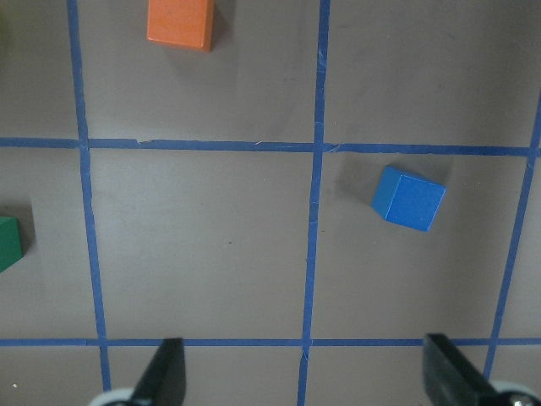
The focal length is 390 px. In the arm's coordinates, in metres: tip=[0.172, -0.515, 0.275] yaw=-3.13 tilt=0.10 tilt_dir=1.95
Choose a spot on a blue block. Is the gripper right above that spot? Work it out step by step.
Blue block: pixel (408, 199)
Going straight down, the gripper lands at: (274, 204)
Gap right in the image ≈ 0.130 m
Gap up in the image ≈ 0.011 m
Image right, in the arm's axes = (cos(yaw), sin(yaw)) = (cos(-3.13), sin(-3.13)) = (-1.000, -0.012)
Image up, in the arm's axes = (-sin(yaw), cos(yaw)) = (0.012, -1.000)
Move = gap right * image right + gap up * image up = 0.130 * (-1.000, -0.012) + 0.011 * (0.012, -1.000) = (-0.130, -0.013) m
Goal = tip + move = (0.172, -0.515) + (-0.130, -0.013) = (0.042, -0.528) m
Distance to move = sqrt((-0.130)^2 + (-0.013)^2) = 0.131 m
Lined up (within 0.02 m)? 0.131 >= 0.02, so no
